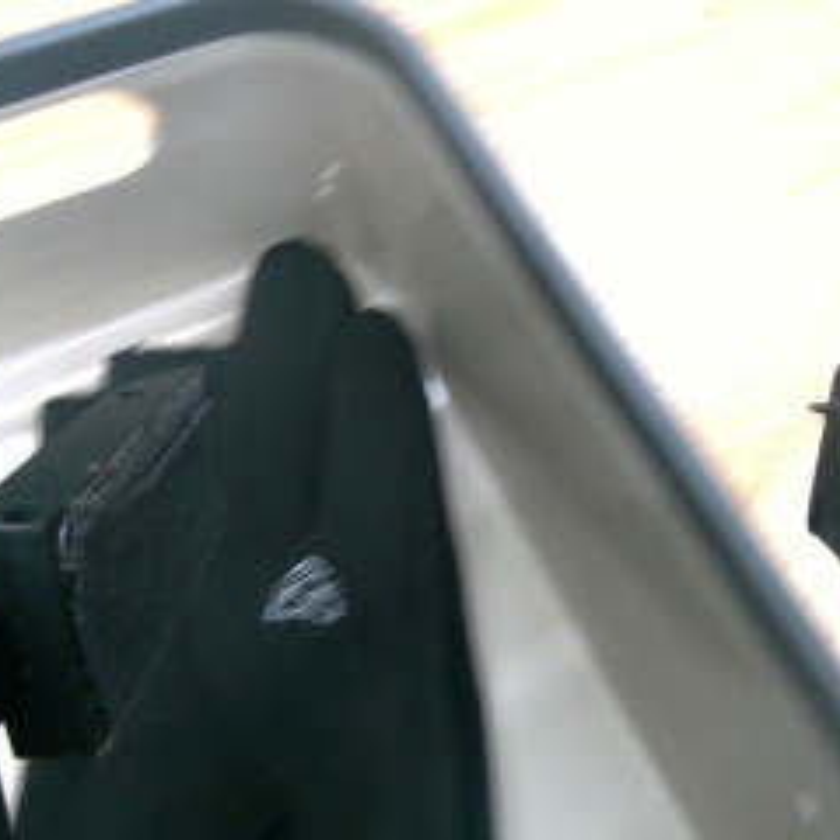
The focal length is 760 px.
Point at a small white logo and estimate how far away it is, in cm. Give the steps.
Position in the image: (309, 596)
Edge pixels: (272, 588), (345, 592)
Apparent size = √((345 − 272)² + (592 − 588)²) = 73 px
Physical size ≈ 1.8 cm
Distance from the camera = focal length × physical size / apparent size = 760 × 1.8 / 73 = 18.7 cm
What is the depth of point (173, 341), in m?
0.22
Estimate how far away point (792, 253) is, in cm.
25.6
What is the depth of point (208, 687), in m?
0.18
